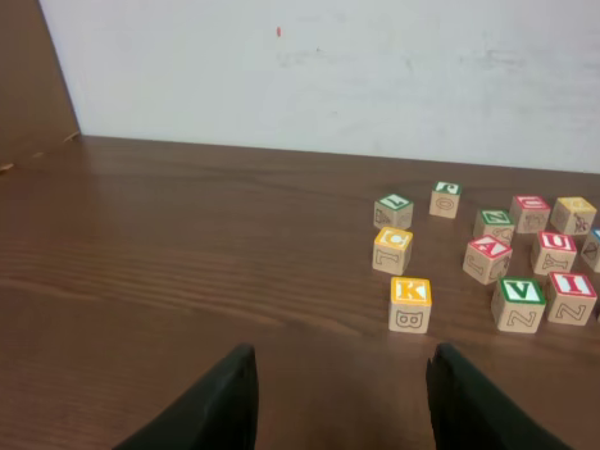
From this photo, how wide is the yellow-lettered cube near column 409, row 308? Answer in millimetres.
30 millimetres
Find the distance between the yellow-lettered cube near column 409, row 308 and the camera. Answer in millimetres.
310 millimetres
